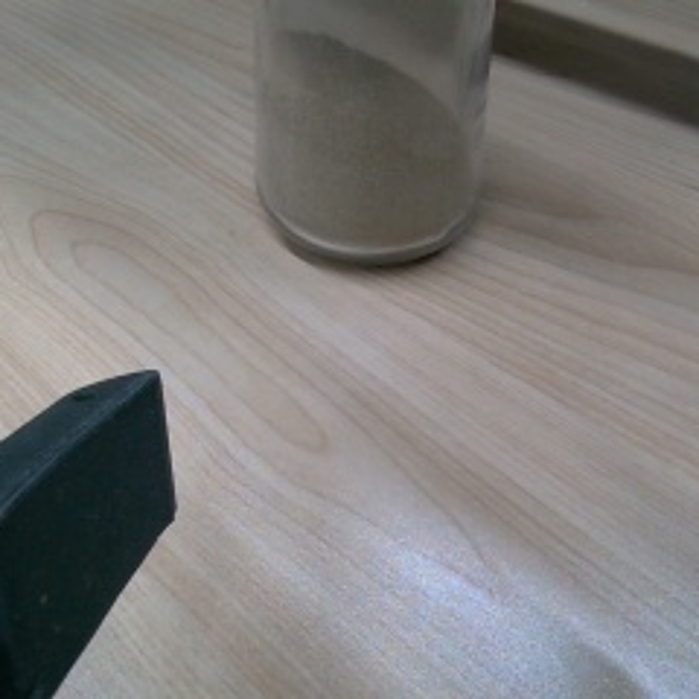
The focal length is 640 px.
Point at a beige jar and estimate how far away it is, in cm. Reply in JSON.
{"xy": [374, 132], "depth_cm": 15.6}
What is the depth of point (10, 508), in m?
0.06
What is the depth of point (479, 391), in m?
0.15
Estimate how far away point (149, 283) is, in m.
0.17
